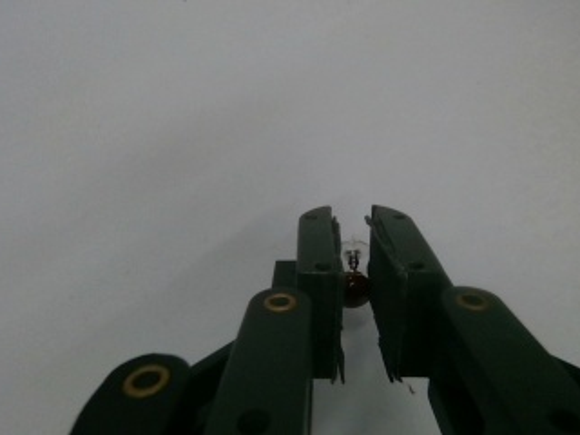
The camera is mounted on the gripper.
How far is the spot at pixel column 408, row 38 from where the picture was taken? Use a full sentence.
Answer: From the lens, the spot at pixel column 408, row 38 is about 7 inches away.
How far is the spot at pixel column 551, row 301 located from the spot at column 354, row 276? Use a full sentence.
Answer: The distance of the spot at pixel column 551, row 301 from the spot at column 354, row 276 is about 3 inches.
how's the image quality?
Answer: Dim, a bit soft and grainy
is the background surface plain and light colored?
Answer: Yes, it's a plain pale grey-white surface.
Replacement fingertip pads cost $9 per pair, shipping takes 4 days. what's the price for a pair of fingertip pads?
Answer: $9 per pair
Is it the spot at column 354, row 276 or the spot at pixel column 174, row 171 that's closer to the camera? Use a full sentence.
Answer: Out of the spot at column 354, row 276 and the spot at pixel column 174, row 171, closest to the camera is the spot at column 354, row 276.
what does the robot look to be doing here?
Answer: Gripping or picking up a small item
